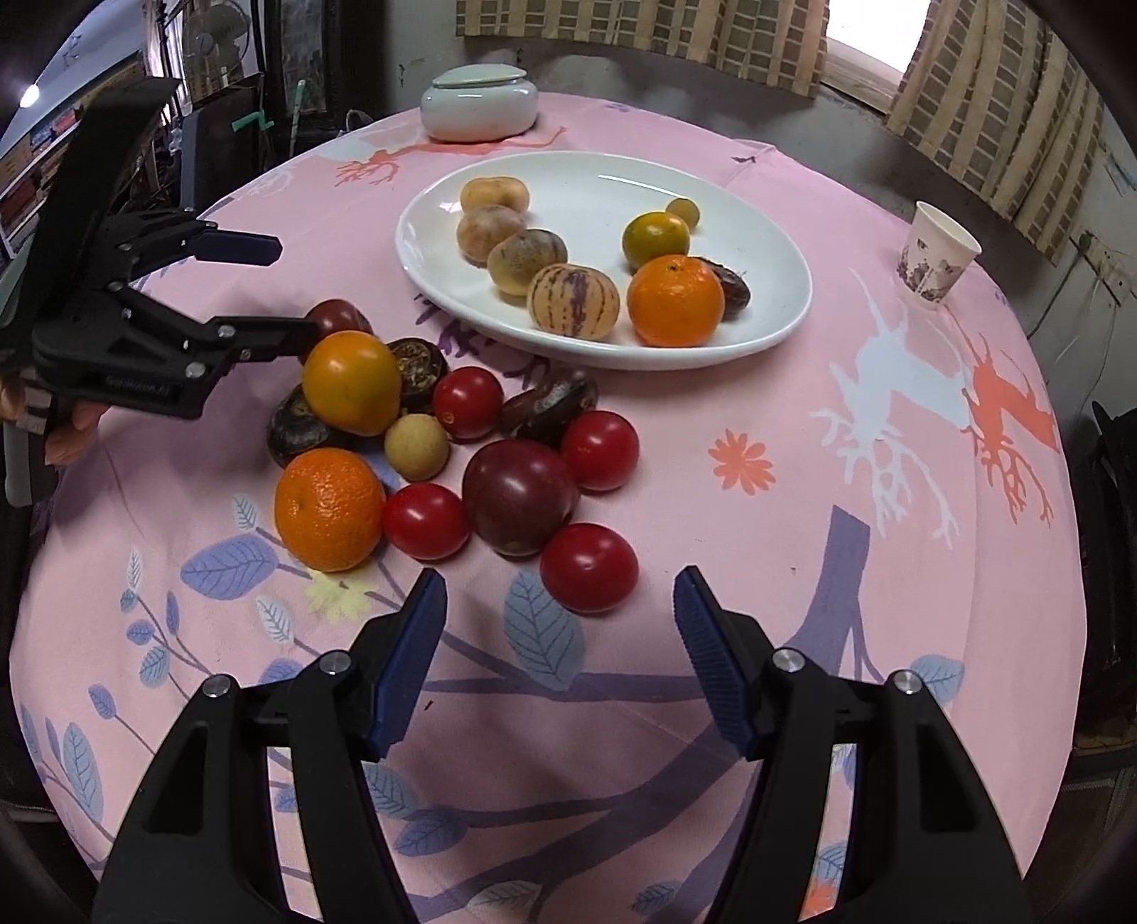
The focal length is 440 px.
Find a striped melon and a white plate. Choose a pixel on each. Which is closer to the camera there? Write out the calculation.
Striped melon: pixel (574, 301), depth ≈ 17.4 cm
White plate: pixel (775, 242), depth ≈ 25.2 cm
Comparison: 17.4 < 25.2
Answer: striped melon
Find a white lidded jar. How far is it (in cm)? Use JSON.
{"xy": [478, 101], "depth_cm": 34.2}
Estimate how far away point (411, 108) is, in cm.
103.8
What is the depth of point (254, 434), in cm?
18.1
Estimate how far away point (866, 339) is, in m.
0.241
